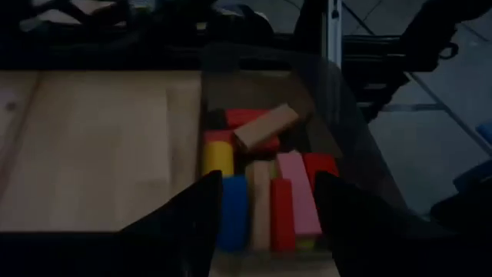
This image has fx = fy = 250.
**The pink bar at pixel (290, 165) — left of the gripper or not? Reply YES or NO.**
NO

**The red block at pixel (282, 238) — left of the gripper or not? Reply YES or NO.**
NO

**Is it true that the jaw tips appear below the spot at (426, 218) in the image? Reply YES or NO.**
NO

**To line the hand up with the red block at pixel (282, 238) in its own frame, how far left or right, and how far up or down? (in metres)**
Right 0.013 metres, down 0.060 metres

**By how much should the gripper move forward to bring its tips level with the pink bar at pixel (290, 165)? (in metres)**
Roughly 0.090 metres

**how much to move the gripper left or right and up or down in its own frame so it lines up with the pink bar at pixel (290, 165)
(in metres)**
Right 0.025 metres, down 0.033 metres

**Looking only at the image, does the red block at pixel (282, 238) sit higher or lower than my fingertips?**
Lower

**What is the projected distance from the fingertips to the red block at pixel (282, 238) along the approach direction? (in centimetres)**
Roughly 3.5 centimetres

